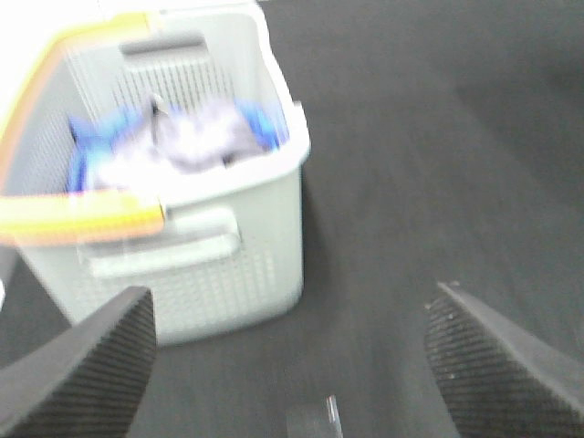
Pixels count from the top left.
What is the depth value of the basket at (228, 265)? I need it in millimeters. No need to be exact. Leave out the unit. 388
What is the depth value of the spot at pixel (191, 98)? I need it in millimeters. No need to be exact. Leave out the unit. 659
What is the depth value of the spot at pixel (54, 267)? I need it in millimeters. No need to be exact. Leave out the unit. 351
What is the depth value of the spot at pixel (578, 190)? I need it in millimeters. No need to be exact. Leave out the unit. 579
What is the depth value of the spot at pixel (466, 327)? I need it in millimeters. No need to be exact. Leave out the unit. 99
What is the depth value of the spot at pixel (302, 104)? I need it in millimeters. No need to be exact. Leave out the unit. 777
